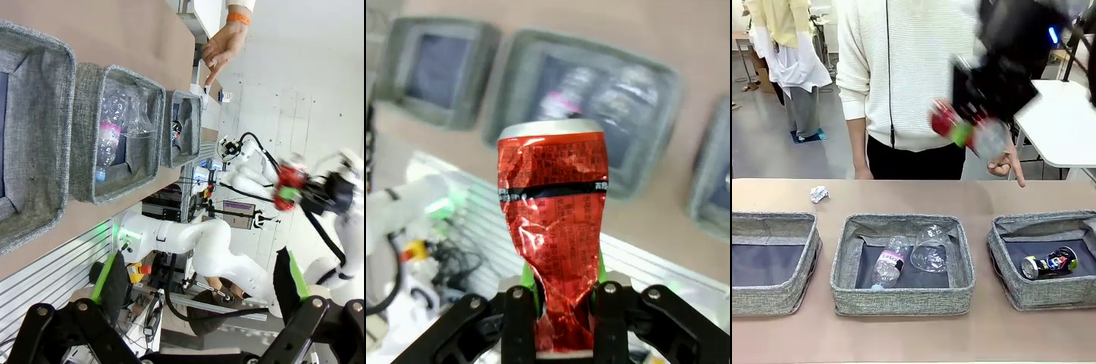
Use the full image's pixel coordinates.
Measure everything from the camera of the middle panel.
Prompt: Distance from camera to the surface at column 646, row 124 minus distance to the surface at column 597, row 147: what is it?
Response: It's 0.328 meters deeper.

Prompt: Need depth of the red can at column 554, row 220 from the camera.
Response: I'd estimate 0.109 meters.

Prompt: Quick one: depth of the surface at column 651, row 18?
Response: About 0.403 meters from the camera.

